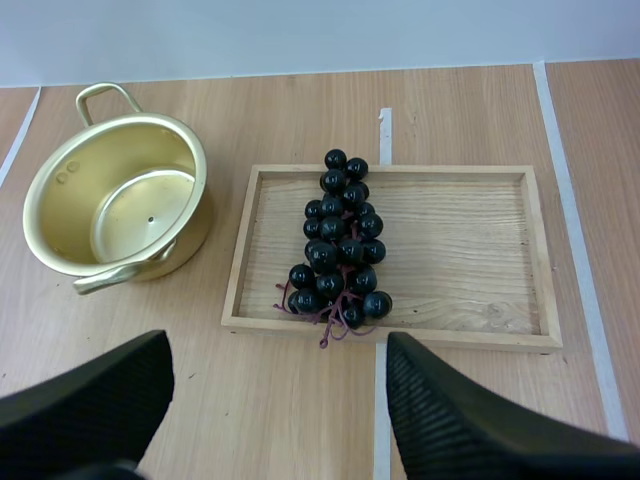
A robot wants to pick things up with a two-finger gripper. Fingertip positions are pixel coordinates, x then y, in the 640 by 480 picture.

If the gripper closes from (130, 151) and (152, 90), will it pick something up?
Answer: Yes

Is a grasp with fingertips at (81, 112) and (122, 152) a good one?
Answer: Yes

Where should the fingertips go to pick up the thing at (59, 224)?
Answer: [[186, 186], [236, 164]]

